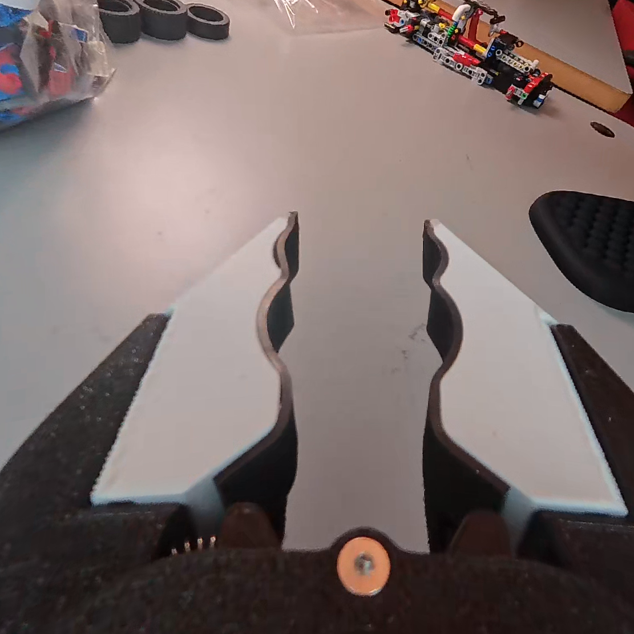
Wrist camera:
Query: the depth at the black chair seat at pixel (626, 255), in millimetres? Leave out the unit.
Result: 332
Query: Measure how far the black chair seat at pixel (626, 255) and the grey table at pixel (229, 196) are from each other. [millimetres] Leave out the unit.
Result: 301
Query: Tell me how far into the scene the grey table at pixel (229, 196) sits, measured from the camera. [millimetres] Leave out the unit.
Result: 291
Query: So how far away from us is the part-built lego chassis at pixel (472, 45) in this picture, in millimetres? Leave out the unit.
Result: 540
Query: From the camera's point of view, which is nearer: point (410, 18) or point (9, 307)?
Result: point (9, 307)
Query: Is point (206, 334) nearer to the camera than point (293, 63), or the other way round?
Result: point (206, 334)
